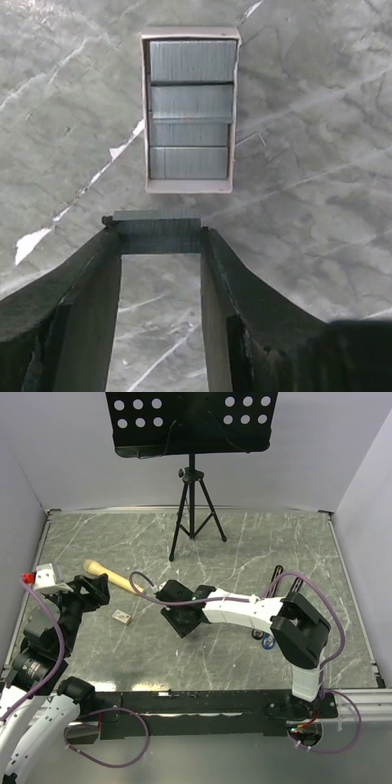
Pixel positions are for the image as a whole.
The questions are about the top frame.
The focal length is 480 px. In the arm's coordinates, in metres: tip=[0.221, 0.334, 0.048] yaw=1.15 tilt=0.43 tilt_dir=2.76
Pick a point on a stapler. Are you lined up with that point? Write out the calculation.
Stapler: pixel (191, 109)
Going straight down, the gripper lands at: (158, 238)
Error right in the image ~ 0.010 m
Error up in the image ~ 0.032 m
Image right, in the arm's axes = (cos(yaw), sin(yaw)) = (cos(1.15), sin(1.15)) = (0.408, 0.913)
Image up, in the arm's axes = (-sin(yaw), cos(yaw)) = (-0.913, 0.408)
Move = error right * image right + error up * image up = 0.010 * (0.408, 0.913) + 0.032 * (-0.913, 0.408) = (-0.025, 0.022) m
New position = tip + move = (0.221, 0.334) + (-0.025, 0.022) = (0.196, 0.356) m
Distance to move = sqrt((-0.025)**2 + 0.022**2) = 0.033 m
Lined up (within 0.02 m)? 0.033 >= 0.02, so no
